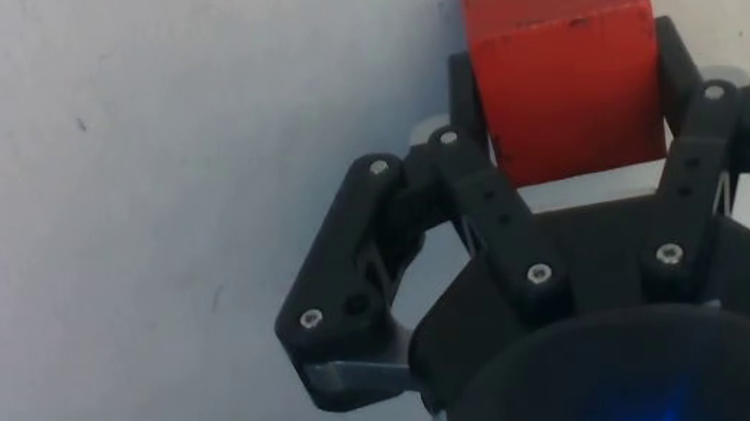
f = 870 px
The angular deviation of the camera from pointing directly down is 35 degrees.
